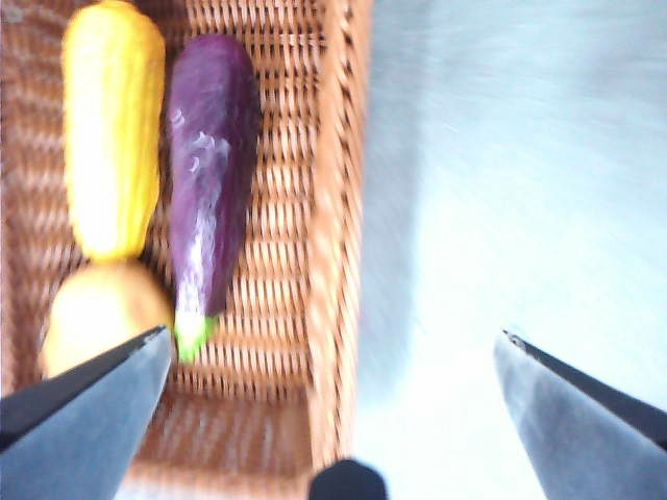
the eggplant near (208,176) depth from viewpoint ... 9 in
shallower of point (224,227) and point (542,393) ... point (542,393)
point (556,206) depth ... 9 in
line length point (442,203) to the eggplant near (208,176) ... 5 in
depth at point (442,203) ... 10 in
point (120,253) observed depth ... 9 in
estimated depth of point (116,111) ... 9 in
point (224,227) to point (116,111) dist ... 3 in
